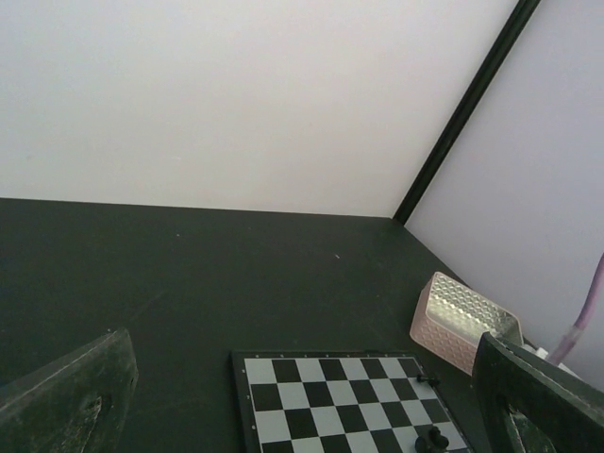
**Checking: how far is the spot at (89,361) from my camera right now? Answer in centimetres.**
Looks like 7.8 cm.

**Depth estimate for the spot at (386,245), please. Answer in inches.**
Maybe 32.9 in.

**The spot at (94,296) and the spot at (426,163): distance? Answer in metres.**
approx 0.808 m

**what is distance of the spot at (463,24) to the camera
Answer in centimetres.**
Depth: 74.3 cm.

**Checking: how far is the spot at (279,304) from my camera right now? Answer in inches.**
About 21.3 in.

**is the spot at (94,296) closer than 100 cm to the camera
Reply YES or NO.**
YES

